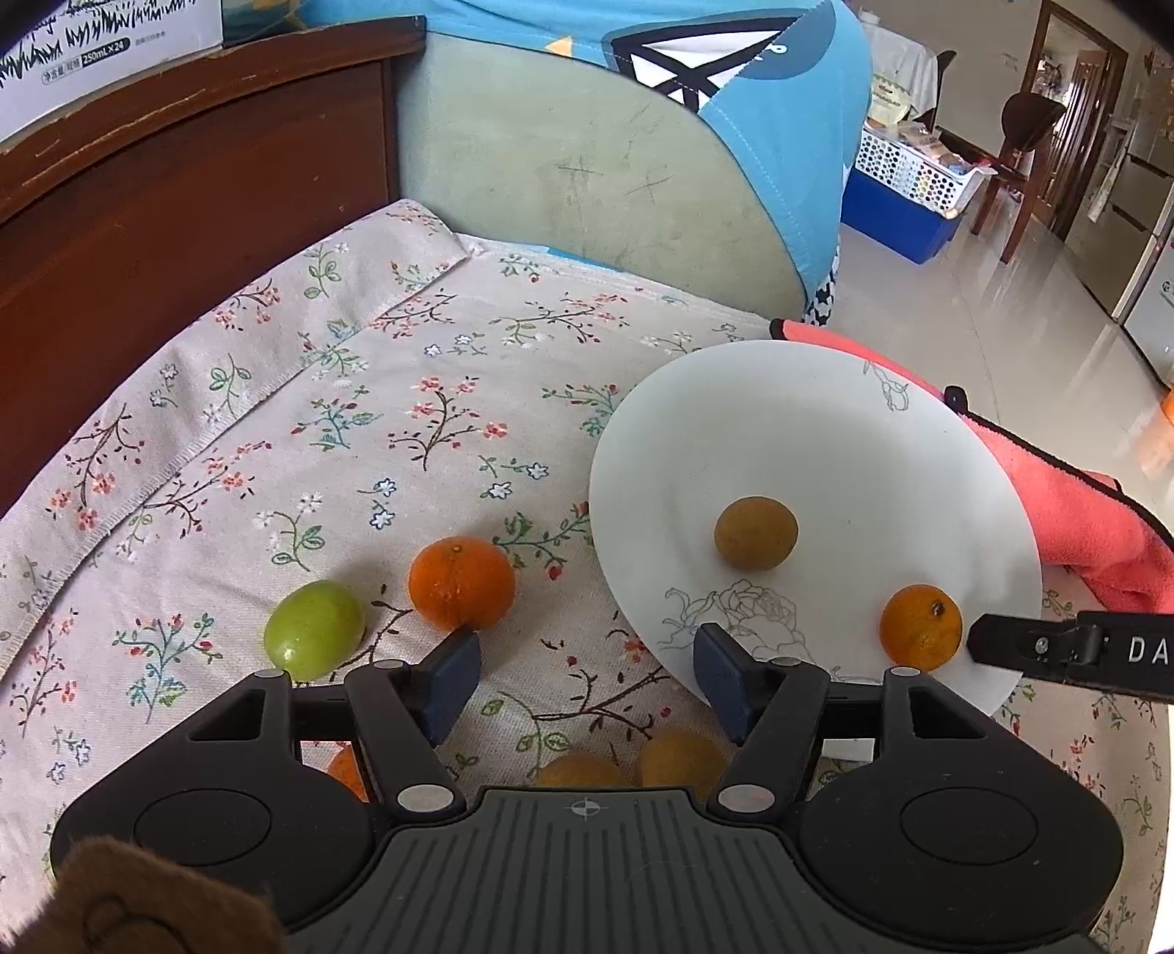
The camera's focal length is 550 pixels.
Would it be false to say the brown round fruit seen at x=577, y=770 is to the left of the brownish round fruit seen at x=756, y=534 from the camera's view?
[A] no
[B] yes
[A] no
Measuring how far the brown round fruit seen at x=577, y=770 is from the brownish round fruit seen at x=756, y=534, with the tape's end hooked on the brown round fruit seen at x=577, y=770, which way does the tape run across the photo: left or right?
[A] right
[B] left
[A] right
